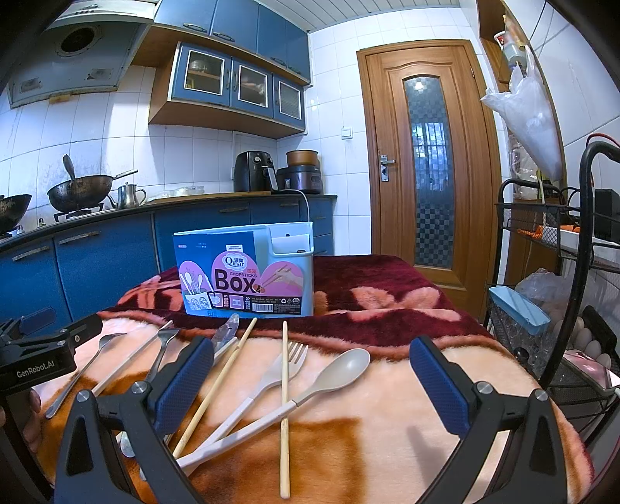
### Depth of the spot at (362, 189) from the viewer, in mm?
The depth of the spot at (362, 189) is 1520 mm.

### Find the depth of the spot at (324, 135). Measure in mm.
In camera coordinates, the spot at (324, 135) has a depth of 1558 mm.

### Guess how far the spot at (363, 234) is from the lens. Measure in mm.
The depth of the spot at (363, 234) is 1605 mm.

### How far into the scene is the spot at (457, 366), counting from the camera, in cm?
From the viewpoint of this photo, the spot at (457, 366) is 7.5 cm away.

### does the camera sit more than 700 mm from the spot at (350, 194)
Yep

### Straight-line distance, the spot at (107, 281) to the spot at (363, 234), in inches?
Measured in 3D, the distance from the spot at (107, 281) to the spot at (363, 234) is 58.5 in.

